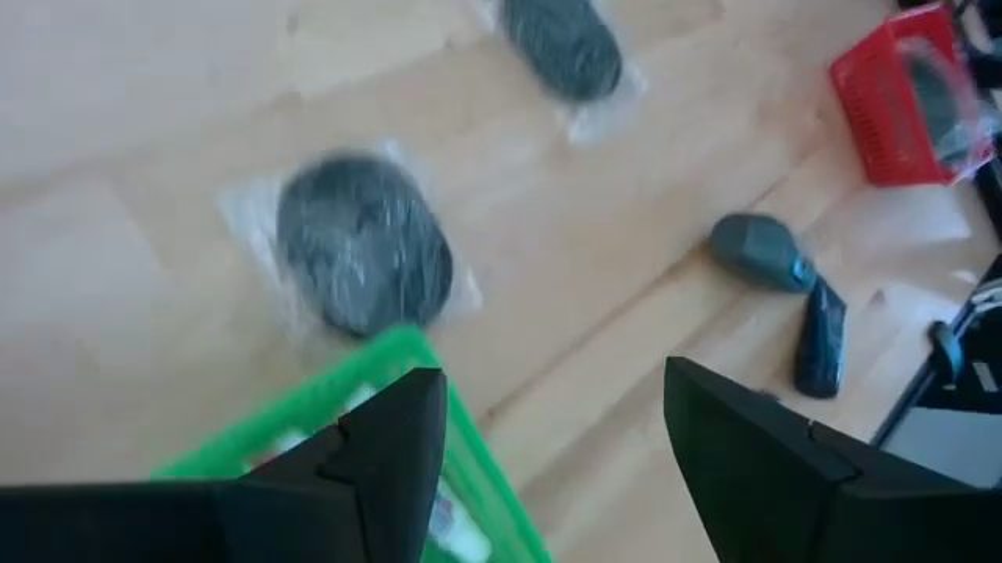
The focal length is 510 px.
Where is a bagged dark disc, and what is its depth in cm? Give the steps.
Location: (364, 247)
Edges: (297, 284), (430, 210)
Size in the image = √((430 - 297)² + (284 - 210)²) = 152 px
Actual size ≈ 7.7 cm
Distance from the camera = focal length · actual size / size in the image = 510 · 7.7 / 152 = 25.8 cm
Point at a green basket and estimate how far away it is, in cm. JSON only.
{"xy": [398, 352], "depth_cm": 21.0}
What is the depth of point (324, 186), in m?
0.250
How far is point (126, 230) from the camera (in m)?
0.216
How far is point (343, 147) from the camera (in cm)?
26.1
